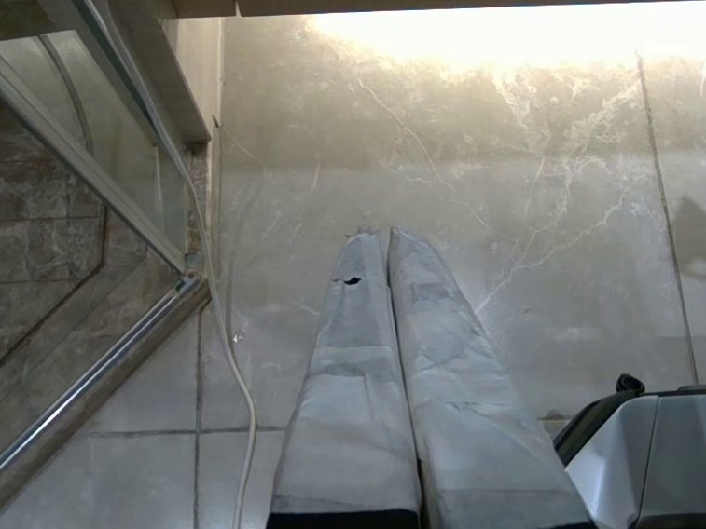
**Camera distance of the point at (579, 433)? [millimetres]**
486 mm

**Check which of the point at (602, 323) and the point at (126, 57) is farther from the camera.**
the point at (602, 323)

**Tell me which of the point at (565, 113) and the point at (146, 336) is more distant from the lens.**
the point at (565, 113)

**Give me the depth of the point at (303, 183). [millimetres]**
799 mm

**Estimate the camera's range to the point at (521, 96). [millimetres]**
840 mm

